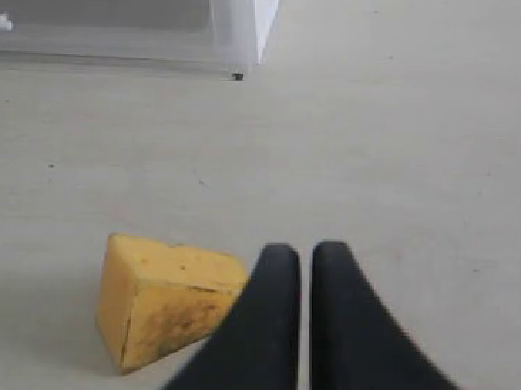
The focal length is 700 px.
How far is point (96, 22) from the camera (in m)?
0.472
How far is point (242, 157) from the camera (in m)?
0.409
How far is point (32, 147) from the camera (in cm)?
42.1
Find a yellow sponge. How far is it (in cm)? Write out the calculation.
Location: (164, 296)
Endpoints: (159, 358), (179, 244)
Span in pixels = sqrt((179 - 159)^2 + (358 - 244)^2) = 116 px
Physical span ≈ 4.7 cm
Distance from the camera = focal length * physical span / span in pixels = 700 * 4.7 / 116 = 28.4 cm
